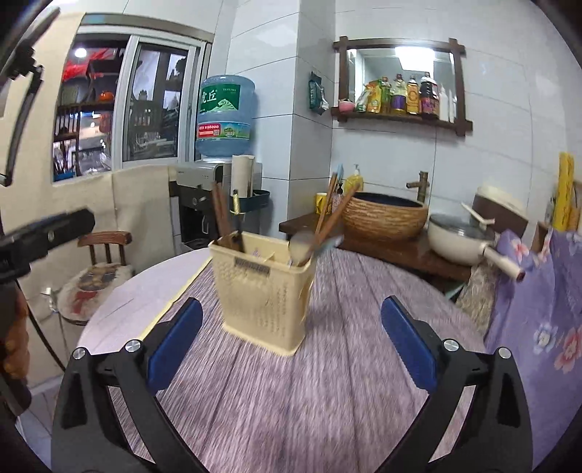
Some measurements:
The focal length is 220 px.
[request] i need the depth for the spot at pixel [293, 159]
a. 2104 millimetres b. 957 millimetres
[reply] b
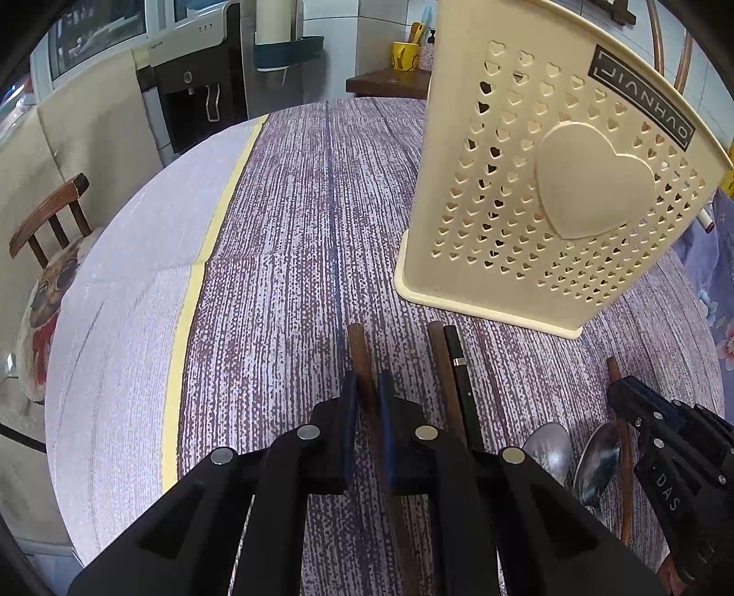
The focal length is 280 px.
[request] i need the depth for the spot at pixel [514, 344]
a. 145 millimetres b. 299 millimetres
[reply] a
